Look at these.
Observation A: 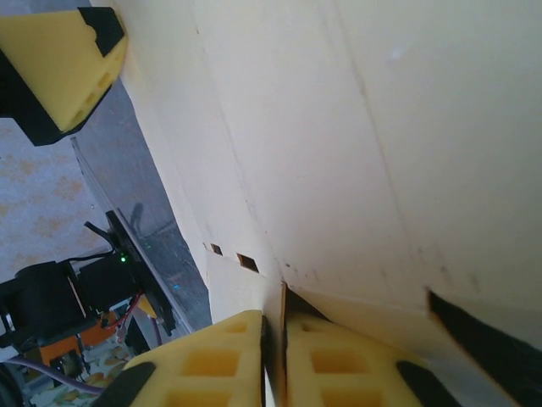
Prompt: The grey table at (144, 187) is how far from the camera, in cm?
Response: 25.7 centimetres

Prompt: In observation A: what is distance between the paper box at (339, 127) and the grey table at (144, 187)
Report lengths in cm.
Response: 22.3 centimetres

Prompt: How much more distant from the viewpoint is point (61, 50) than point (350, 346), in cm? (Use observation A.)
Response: 8.8 centimetres

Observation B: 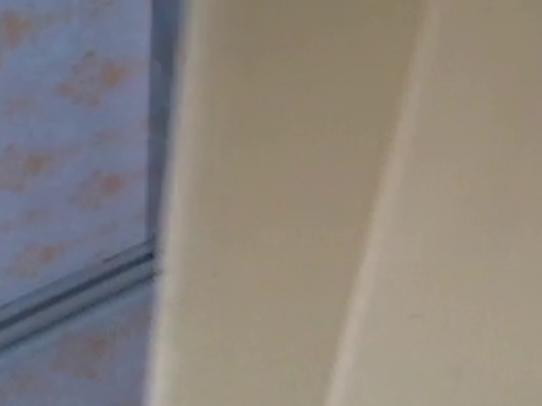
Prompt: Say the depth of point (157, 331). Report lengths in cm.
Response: 15.0 centimetres

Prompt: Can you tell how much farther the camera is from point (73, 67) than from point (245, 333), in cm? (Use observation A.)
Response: 8.4 centimetres

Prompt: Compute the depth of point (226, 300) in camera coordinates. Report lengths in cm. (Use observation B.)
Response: 14.7 centimetres

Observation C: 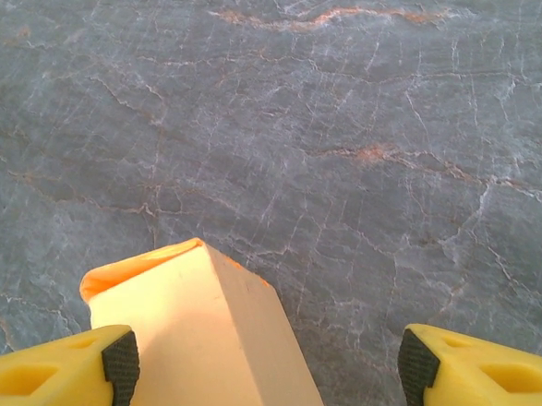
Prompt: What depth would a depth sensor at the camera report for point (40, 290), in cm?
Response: 24.8 centimetres

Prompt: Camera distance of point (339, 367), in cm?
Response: 17.7 centimetres

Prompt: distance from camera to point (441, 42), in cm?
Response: 22.0 centimetres

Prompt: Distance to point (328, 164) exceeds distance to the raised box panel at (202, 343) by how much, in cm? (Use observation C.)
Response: 11.9 centimetres

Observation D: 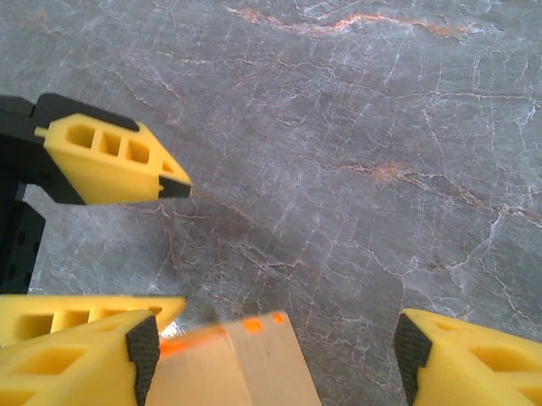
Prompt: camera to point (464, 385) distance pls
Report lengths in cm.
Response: 6.1 centimetres

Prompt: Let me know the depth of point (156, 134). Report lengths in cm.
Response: 25.2 centimetres

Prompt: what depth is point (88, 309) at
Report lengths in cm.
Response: 11.5 centimetres

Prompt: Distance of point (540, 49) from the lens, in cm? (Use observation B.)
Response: 13.1 centimetres

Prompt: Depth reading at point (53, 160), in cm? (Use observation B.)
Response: 65.4 centimetres

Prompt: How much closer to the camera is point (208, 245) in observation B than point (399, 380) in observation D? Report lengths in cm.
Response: 2.4 centimetres

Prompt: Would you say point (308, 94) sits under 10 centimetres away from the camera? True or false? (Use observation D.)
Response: false

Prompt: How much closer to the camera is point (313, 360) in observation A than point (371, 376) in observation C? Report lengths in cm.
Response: 10.5 centimetres

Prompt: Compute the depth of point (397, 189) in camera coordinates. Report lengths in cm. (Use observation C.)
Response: 19.8 centimetres

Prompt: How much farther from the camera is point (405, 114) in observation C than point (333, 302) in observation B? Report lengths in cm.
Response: 5.8 centimetres

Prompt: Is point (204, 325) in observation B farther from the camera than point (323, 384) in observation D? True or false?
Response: false

